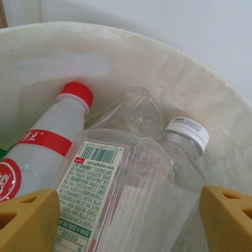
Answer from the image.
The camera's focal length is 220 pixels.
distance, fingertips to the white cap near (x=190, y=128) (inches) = 4.0
